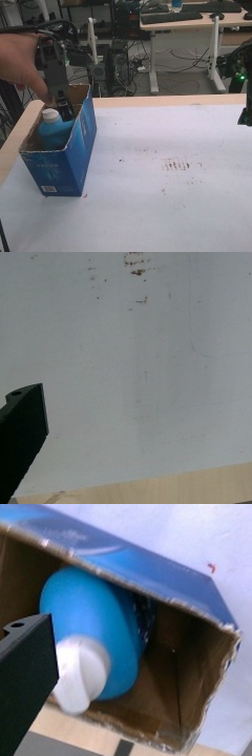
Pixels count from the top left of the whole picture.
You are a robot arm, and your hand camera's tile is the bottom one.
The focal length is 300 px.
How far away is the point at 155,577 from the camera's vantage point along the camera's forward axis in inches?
7.93

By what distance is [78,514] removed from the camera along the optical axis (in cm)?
31.9

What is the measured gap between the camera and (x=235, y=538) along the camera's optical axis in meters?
0.303

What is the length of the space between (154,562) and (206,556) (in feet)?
0.274

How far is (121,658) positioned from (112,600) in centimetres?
3.6

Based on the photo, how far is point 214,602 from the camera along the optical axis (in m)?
0.206

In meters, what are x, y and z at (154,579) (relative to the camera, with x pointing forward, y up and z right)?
(0.189, 0.032, 0.018)

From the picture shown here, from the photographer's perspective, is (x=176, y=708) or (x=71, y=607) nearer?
(x=71, y=607)

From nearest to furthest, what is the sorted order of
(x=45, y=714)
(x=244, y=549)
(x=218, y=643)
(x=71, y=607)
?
(x=71, y=607) < (x=218, y=643) < (x=244, y=549) < (x=45, y=714)

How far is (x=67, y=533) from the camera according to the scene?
8.47 inches

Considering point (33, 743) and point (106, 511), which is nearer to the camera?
point (106, 511)

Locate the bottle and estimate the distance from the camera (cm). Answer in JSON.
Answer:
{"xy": [88, 626], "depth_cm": 17.6}

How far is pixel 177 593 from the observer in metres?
0.180

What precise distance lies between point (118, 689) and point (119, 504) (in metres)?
0.203

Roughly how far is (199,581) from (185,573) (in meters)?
0.018

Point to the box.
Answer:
(144, 573)

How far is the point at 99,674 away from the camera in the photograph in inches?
6.41

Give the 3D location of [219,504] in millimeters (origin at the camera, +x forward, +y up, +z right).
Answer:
(295, 130, 97)

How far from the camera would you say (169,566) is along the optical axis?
0.275m
